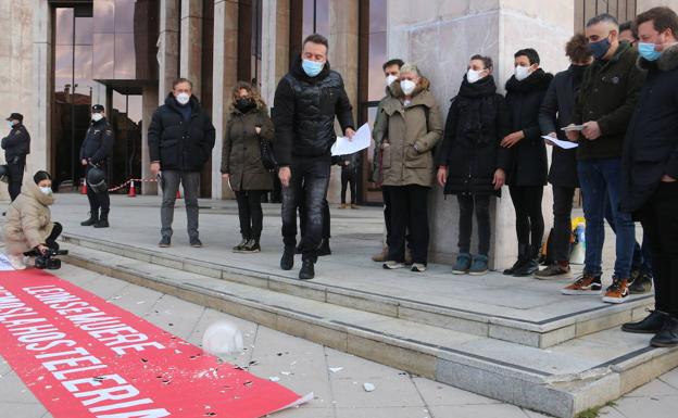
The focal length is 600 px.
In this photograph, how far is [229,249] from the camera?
275 inches

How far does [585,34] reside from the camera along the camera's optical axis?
175 inches

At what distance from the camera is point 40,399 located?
2.99 metres

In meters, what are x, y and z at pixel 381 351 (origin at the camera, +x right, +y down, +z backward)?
(0.26, 0.85, -3.58)

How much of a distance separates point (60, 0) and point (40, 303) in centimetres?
2417

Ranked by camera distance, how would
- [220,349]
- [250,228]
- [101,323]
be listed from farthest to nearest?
[250,228] > [101,323] > [220,349]

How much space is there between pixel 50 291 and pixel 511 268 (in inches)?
166

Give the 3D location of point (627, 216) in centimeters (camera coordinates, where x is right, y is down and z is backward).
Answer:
(197, 5, -411)

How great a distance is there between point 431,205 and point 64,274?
3.99m

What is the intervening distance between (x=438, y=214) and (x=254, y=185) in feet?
6.98

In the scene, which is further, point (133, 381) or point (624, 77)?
point (624, 77)

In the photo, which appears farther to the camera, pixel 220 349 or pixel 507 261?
pixel 507 261

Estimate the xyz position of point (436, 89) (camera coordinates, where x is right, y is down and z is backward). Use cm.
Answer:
(96, -118, -591)

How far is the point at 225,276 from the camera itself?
546 centimetres

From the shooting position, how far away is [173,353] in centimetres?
377

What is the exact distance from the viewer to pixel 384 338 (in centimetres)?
359

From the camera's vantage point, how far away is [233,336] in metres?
3.84

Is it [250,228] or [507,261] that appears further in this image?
[250,228]

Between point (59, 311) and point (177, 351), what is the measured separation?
1.56 meters

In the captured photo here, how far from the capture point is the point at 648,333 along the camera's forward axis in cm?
363

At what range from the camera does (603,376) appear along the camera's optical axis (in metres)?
2.96

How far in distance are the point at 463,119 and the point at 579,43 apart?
1.10 m

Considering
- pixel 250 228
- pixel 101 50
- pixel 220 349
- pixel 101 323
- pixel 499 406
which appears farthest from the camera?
pixel 101 50
